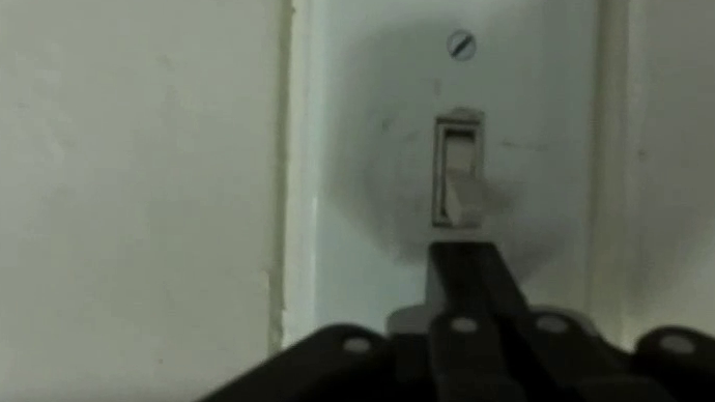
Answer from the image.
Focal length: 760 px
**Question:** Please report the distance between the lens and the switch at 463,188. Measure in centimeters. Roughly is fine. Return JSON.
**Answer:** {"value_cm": 18}

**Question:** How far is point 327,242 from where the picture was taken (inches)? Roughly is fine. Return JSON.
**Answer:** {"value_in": 7}

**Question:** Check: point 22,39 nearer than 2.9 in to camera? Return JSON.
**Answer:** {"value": false}

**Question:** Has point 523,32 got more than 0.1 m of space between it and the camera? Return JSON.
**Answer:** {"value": true}

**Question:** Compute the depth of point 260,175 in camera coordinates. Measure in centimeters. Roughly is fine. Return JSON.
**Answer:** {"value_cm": 17}

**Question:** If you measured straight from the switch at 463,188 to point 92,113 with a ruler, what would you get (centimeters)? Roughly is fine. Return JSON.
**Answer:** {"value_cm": 9}

